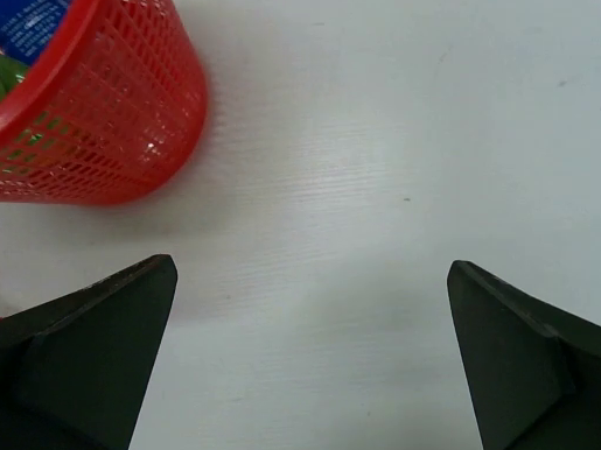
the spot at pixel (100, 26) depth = 187 millimetres
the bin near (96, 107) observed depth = 228 millimetres
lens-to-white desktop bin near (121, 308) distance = no white desktop bin in this image
